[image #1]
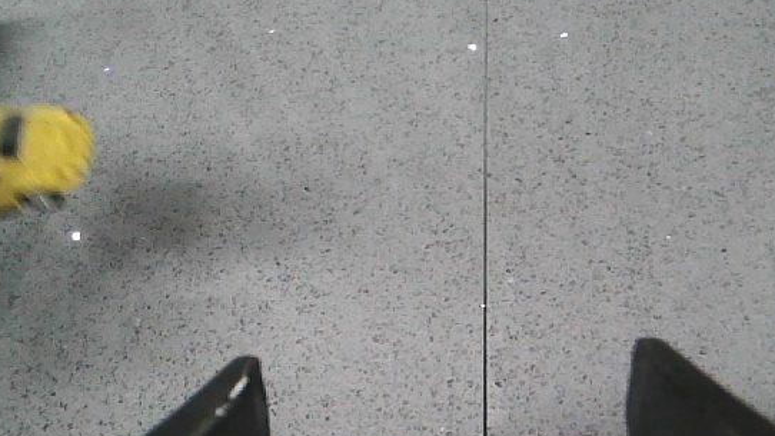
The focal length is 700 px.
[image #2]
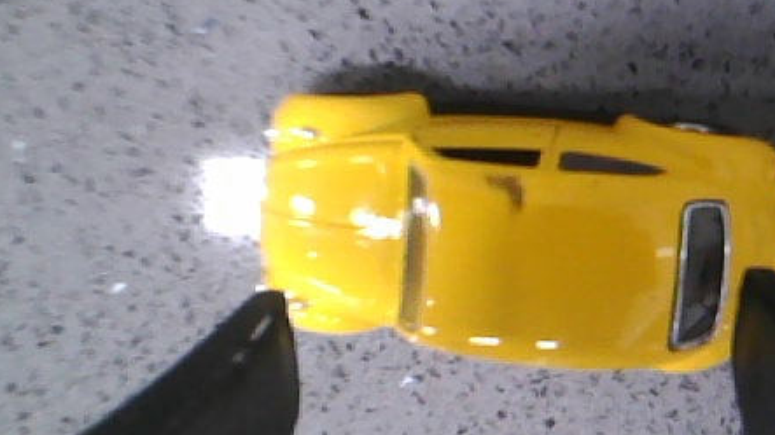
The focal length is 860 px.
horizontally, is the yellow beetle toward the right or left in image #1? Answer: left
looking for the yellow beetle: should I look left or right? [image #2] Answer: right
